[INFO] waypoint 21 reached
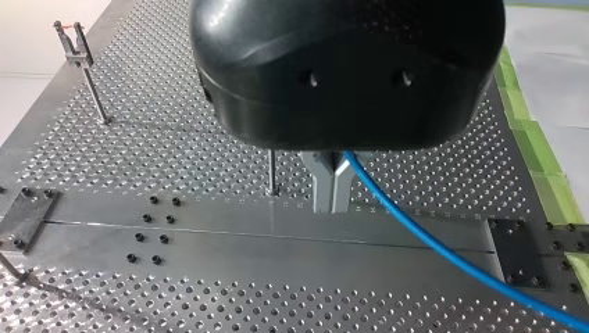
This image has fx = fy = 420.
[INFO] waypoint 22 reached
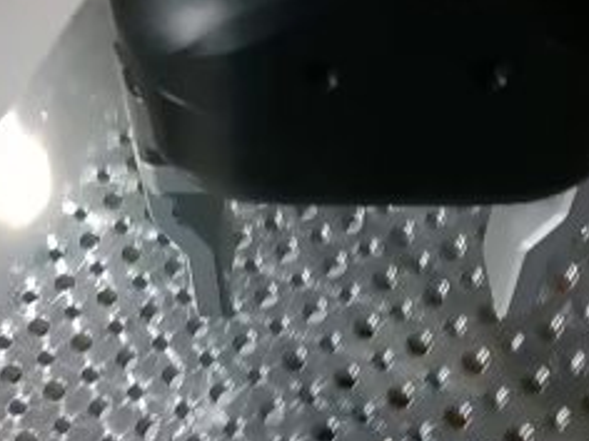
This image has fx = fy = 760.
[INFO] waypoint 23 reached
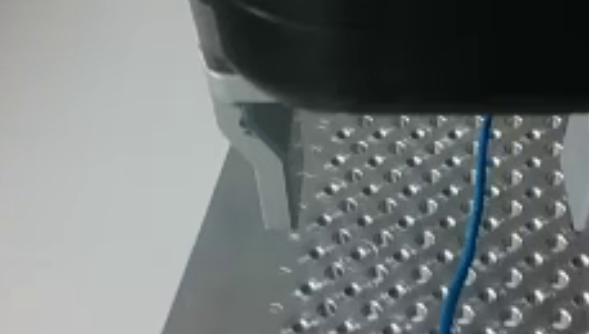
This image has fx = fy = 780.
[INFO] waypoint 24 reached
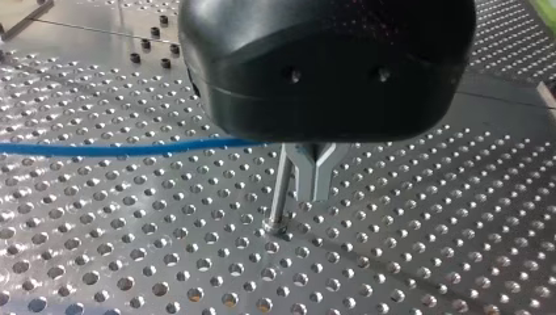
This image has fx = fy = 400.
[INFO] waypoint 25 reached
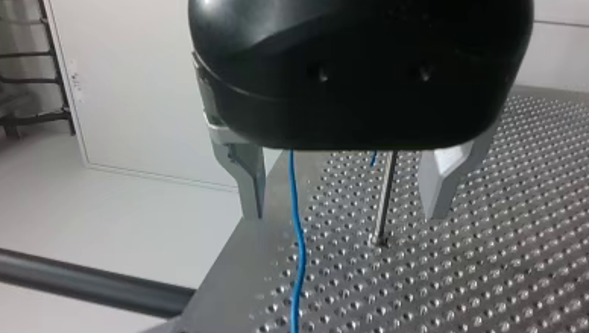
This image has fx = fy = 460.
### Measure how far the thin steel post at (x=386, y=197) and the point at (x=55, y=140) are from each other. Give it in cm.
195.0

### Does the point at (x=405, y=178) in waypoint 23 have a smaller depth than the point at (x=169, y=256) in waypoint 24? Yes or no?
no

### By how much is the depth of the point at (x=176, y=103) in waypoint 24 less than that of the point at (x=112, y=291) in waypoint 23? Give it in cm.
94.4

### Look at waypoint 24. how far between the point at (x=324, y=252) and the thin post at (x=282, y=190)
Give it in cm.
5.1

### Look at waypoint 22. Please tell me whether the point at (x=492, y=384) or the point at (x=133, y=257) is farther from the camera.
point at (x=133, y=257)

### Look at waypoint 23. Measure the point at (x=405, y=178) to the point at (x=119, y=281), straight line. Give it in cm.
100.4

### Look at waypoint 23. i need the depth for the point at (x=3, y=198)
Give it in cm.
149.2

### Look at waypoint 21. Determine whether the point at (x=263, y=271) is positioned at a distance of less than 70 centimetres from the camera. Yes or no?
yes

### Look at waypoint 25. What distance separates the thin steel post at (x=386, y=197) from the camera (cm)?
40.2

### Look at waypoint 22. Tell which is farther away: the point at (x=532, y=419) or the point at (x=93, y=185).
point at (x=93, y=185)

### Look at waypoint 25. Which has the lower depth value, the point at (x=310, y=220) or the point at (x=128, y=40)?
point at (x=310, y=220)

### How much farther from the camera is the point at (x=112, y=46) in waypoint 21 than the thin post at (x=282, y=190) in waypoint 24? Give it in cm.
57.8

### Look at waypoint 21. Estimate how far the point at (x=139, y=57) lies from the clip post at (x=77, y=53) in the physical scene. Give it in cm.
22.5

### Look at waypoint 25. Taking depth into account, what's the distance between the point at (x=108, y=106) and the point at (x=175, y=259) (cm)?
62.9

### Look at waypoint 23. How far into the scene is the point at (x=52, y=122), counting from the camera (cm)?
160.8

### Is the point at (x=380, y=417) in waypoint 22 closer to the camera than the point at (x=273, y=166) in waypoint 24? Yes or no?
yes

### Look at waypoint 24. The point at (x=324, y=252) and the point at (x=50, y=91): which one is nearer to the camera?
point at (x=324, y=252)

